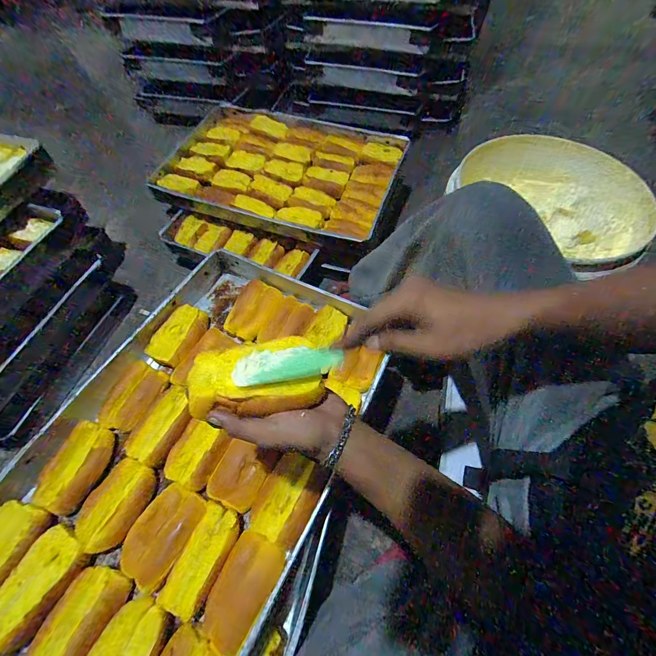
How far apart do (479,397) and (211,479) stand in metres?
0.40

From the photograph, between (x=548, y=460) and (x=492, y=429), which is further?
(x=492, y=429)

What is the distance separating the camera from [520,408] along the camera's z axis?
40.9 cm

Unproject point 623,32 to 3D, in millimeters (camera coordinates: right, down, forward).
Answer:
(350, -349, 388)

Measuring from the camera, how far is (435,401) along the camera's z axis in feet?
1.50

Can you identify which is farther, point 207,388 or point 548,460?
point 548,460

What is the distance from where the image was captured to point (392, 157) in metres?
0.95

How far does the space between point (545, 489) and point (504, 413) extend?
9.0 cm

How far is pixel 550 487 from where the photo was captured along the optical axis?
1.179 feet

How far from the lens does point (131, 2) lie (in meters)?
1.01

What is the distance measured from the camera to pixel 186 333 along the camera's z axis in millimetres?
608

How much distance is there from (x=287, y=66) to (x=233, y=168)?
49.7 centimetres

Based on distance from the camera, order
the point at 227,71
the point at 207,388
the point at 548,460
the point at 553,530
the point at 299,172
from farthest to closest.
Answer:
1. the point at 227,71
2. the point at 299,172
3. the point at 548,460
4. the point at 553,530
5. the point at 207,388

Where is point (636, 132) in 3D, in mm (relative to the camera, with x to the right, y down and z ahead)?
(458, -290, 489)

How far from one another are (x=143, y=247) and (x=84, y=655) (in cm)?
80.3

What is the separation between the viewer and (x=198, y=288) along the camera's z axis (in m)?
0.67

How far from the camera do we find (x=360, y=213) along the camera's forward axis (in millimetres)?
843

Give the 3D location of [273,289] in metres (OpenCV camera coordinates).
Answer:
(-0.106, -0.075, 0.638)

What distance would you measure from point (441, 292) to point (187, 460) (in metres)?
0.45

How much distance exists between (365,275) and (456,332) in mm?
244

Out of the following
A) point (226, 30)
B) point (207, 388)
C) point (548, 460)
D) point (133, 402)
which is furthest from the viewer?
point (226, 30)

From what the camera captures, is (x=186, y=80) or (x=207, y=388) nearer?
(x=207, y=388)

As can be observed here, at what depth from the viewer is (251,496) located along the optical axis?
472 mm
